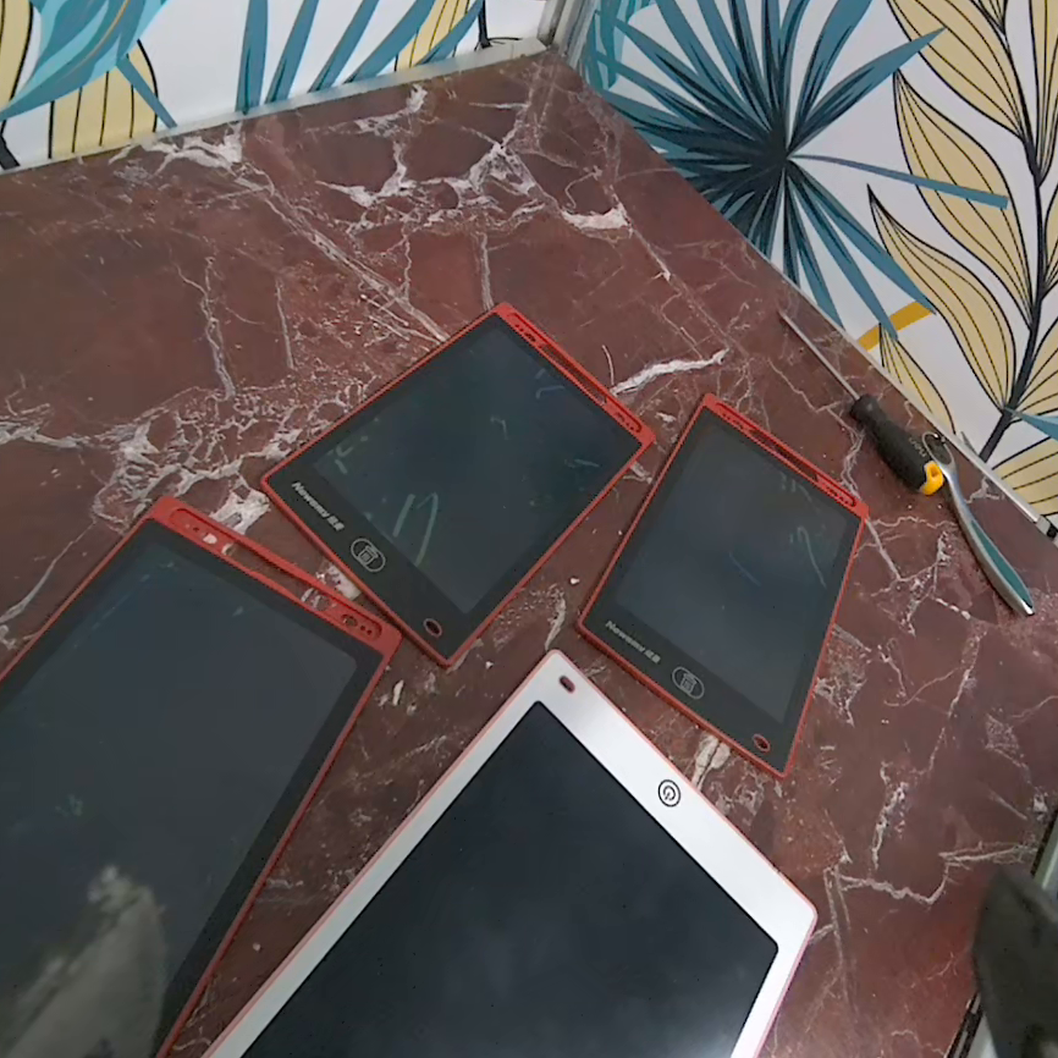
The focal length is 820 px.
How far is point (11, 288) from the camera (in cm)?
47.0
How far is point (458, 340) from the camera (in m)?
0.564
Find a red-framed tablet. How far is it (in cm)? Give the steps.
Location: (466, 467)
Edge pixels: (377, 393), (550, 553)
Apparent size = sqrt((550 - 377)^2 + (553 - 393)^2) = 236 px
Actual size ≈ 14.3 cm
Depth = focal length * actual size / apparent size = 820 * 14.3 / 236 = 49.7 cm
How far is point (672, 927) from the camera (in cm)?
40.1
